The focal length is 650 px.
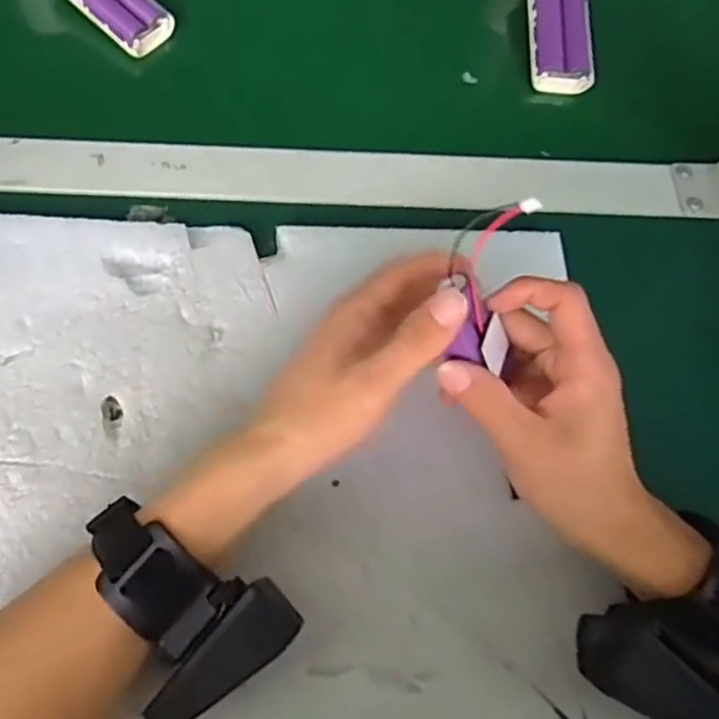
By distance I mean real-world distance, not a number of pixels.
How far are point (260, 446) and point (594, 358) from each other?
6.01 inches

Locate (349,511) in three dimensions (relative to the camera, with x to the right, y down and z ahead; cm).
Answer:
(-0.8, 7.7, 35.5)

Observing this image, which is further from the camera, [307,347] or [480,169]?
[480,169]

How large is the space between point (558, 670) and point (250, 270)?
0.25 meters

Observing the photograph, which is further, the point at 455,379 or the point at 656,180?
the point at 656,180

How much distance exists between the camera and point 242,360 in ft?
1.19

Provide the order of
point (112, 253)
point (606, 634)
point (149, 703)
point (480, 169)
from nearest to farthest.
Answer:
point (149, 703), point (606, 634), point (112, 253), point (480, 169)

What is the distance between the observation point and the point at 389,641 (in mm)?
341

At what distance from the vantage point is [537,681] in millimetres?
349

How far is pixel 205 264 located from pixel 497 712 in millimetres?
267

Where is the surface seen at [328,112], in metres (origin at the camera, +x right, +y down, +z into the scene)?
(-0.030, -0.234, 0.585)

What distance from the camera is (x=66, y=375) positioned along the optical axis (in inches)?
13.56

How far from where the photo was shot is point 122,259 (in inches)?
14.46

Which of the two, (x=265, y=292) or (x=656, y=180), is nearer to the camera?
(x=265, y=292)

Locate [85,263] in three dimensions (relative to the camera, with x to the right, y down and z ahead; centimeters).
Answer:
(-16.3, -5.7, 36.2)

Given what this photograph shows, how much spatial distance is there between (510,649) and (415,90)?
0.42 metres

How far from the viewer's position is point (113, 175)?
0.40 m

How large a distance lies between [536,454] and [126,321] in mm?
225

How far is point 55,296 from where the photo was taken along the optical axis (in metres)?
0.35

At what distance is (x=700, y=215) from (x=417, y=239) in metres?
0.20

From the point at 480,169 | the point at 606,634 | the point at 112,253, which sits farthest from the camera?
the point at 480,169

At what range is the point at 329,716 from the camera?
1.071 ft

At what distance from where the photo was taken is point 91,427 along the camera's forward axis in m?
0.34
